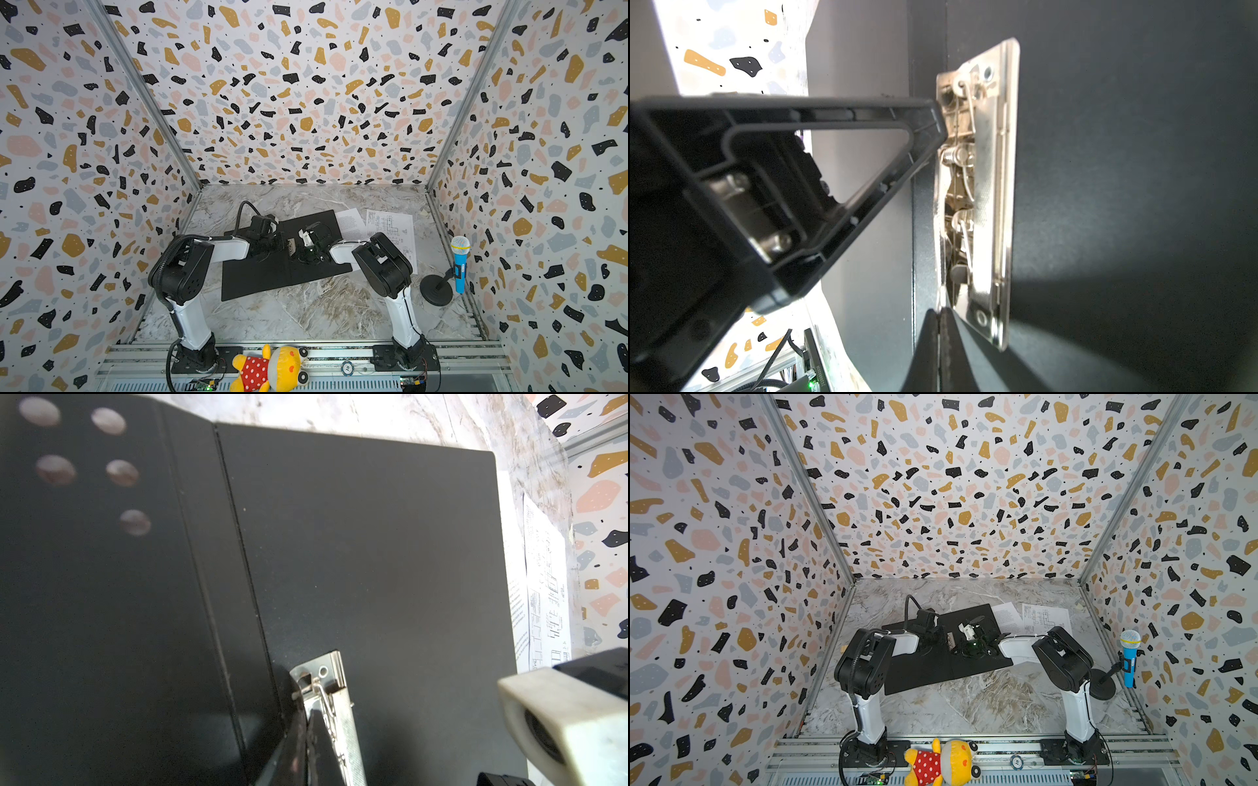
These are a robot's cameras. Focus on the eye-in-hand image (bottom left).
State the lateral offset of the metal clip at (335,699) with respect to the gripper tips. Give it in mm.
14 to the right
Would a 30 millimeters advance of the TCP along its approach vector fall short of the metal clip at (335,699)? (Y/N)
N.
